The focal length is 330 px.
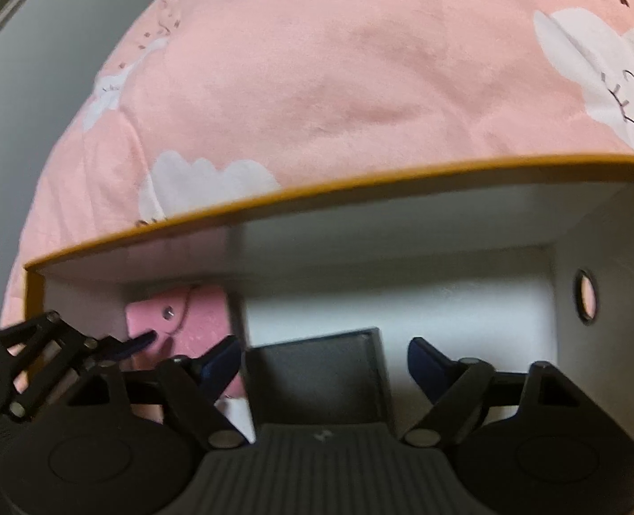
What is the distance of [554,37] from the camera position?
0.138m

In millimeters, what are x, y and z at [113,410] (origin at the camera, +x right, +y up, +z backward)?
(-45, -33, -58)

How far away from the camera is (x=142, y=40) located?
0.398 metres

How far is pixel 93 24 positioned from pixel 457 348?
1596 mm

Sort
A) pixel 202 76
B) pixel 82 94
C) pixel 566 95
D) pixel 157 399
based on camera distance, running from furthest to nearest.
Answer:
pixel 82 94
pixel 202 76
pixel 566 95
pixel 157 399

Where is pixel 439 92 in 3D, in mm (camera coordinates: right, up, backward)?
(71, 96, -168)

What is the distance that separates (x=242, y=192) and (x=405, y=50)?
0.130 m

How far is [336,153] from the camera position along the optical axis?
0.577 ft

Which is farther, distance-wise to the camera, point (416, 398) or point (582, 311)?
point (416, 398)

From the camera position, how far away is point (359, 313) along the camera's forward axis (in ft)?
0.601

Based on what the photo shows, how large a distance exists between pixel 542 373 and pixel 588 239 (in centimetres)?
6.9

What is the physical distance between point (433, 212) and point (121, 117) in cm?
27.3

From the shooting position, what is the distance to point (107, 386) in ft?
0.226

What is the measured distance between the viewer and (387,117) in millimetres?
171

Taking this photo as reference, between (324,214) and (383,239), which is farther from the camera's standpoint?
(383,239)

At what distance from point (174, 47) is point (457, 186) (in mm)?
255

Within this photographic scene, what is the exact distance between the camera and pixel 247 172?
0.623 feet

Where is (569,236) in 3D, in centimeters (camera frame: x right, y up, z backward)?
(11.5, 1.0, -12.0)

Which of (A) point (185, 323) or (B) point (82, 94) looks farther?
(B) point (82, 94)

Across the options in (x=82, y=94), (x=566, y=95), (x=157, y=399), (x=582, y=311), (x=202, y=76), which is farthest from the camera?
(x=82, y=94)

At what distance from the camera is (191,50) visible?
0.669 feet

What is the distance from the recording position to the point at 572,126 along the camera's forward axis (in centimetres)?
14.2

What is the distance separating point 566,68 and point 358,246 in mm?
179
